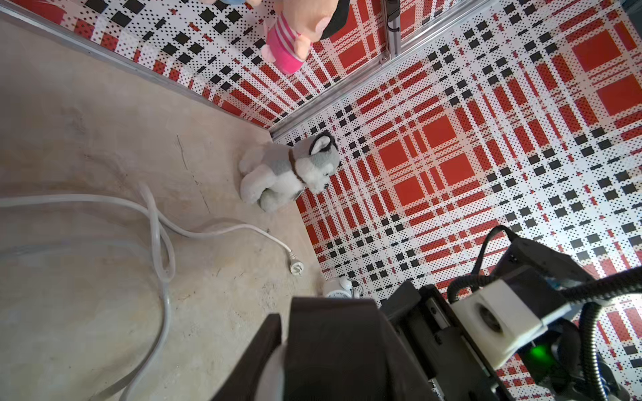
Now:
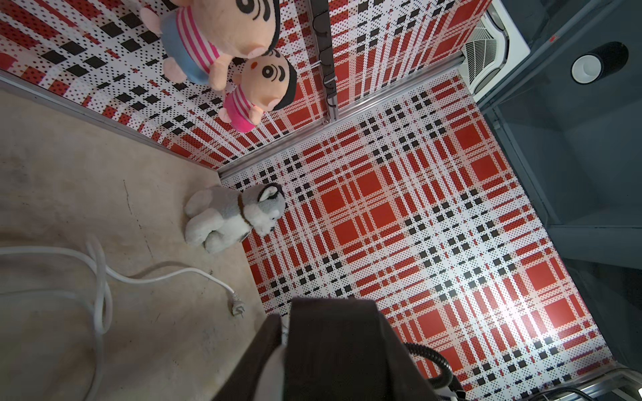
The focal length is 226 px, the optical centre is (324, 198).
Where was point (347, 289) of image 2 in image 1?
[410, 253]
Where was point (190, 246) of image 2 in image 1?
[245, 203]
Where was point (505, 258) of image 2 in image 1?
[641, 222]
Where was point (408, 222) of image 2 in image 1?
[492, 176]
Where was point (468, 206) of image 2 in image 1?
[587, 152]
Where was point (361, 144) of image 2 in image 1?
[430, 83]
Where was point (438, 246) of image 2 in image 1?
[533, 206]
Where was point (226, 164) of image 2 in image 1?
[276, 123]
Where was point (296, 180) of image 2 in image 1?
[350, 134]
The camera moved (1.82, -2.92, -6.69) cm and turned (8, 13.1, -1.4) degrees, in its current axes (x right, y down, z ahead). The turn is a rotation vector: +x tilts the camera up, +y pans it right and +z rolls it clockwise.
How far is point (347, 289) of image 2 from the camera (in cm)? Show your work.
Match in image 1: (410, 253)
Lens distortion: small
With the camera's turn undone = (410, 253) rotated by (-8, -13.1, 1.4) degrees = (355, 285)
Parallax in x = 355 − 347 = 8 px, too small to triangulate
Depth by eye ≈ 77.4 cm
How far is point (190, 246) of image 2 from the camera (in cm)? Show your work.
Match in image 1: (245, 203)
Lens distortion: small
With the camera's turn undone = (245, 203) rotated by (-8, -13.1, 1.4) degrees = (179, 235)
Parallax in x = 179 − 190 = -11 px
Pixels from centre = 179 − 324 = -145 px
Depth = (focal length × move right − pixels from centre × move ahead) / parallax = (226 × 1.82 − (-145) × (-6.69)) / (-11) = (411.32 − 970.05) / (-11) = -558.73 / (-11) = 50.8 cm
